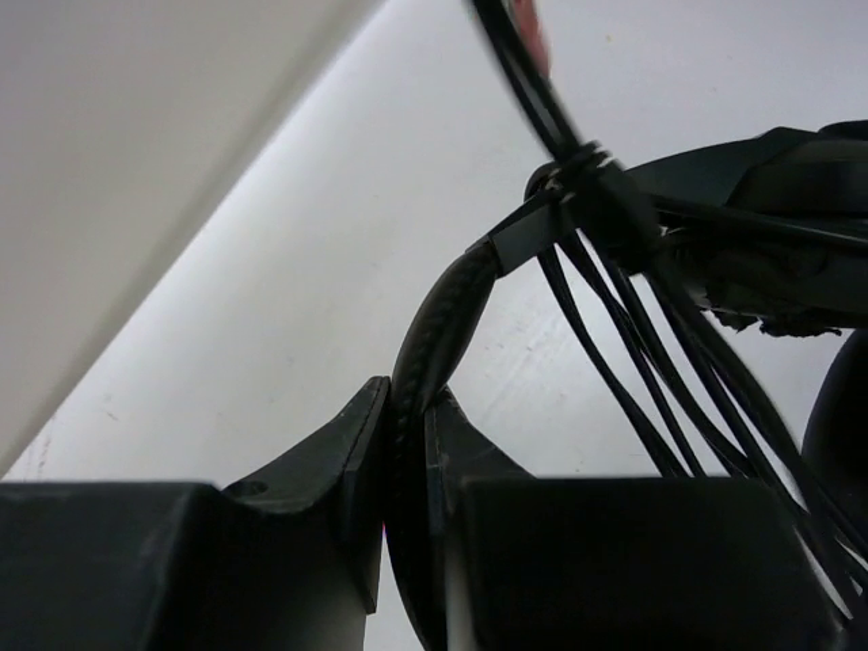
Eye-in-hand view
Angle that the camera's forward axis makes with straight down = 21 deg
